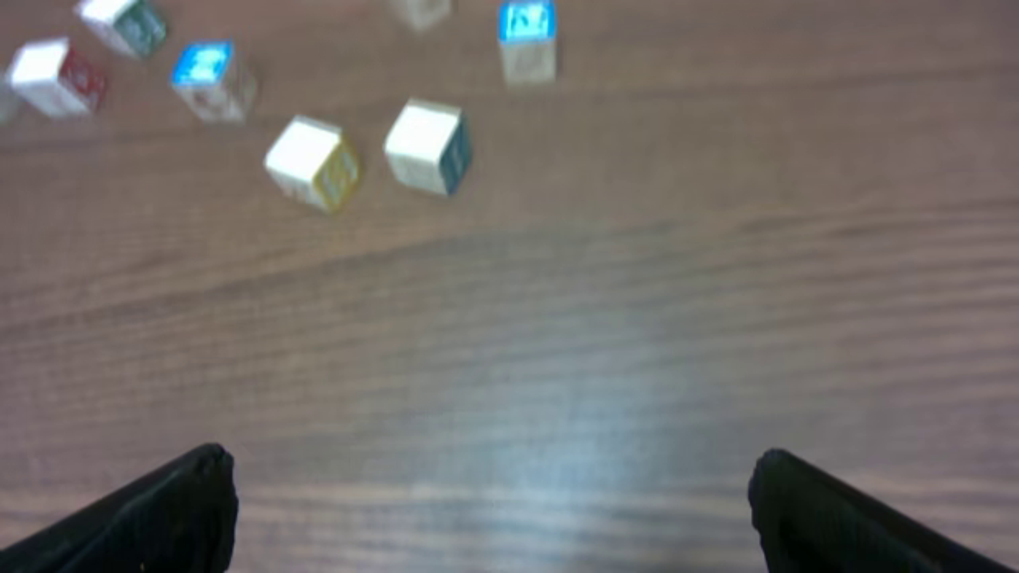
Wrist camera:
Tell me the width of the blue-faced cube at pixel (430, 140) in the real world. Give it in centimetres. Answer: 4
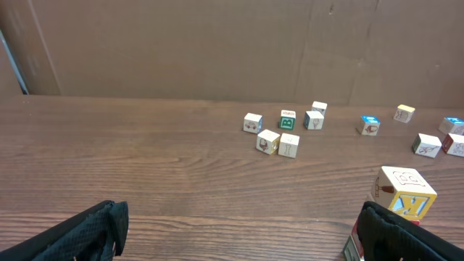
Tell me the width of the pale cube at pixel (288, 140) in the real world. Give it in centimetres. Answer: 3
